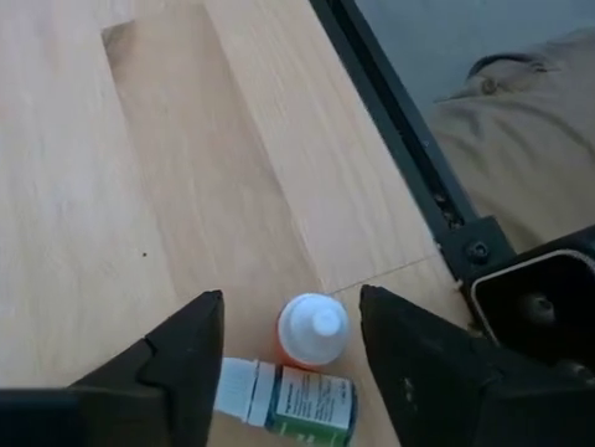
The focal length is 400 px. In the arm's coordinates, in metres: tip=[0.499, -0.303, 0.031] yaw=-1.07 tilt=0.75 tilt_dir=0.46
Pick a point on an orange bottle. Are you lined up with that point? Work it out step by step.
Orange bottle: pixel (312, 330)
Spot straight below the gripper: (281, 313)
Error right in the image ~ 0.003 m
Error up in the image ~ -0.011 m
Image right, in the arm's axes = (cos(yaw), sin(yaw)) = (cos(-1.07), sin(-1.07)) = (0.480, -0.877)
Image up, in the arm's axes = (-sin(yaw), cos(yaw)) = (0.877, 0.480)
Move = error right * image right + error up * image up = 0.003 * (0.480, -0.877) + (-0.011) * (0.877, 0.480) = (-0.008, -0.008) m
Target = tip + move = (0.499, -0.303) + (-0.008, -0.008) = (0.491, -0.311) m
Distance to move = sqrt((-0.008)**2 + (-0.008)**2) = 0.011 m
Lined up (within 0.02 m)? 0.011 < 0.02, so yes
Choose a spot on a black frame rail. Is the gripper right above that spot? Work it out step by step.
Black frame rail: pixel (398, 137)
Spot straight below the gripper: (281, 313)
Error right in the image ~ 0.045 m
Error up in the image ~ 0.066 m
Image right, in the arm's axes = (cos(yaw), sin(yaw)) = (cos(-1.07), sin(-1.07)) = (0.480, -0.877)
Image up, in the arm's axes = (-sin(yaw), cos(yaw)) = (0.877, 0.480)
Move = error right * image right + error up * image up = 0.045 * (0.480, -0.877) + 0.066 * (0.877, 0.480) = (0.079, -0.008) m
Target = tip + move = (0.499, -0.303) + (0.079, -0.008) = (0.578, -0.311) m
Distance to move = sqrt(0.079**2 + (-0.008)**2) = 0.079 m
Lined up (within 0.02 m)? 0.079 >= 0.02, so no
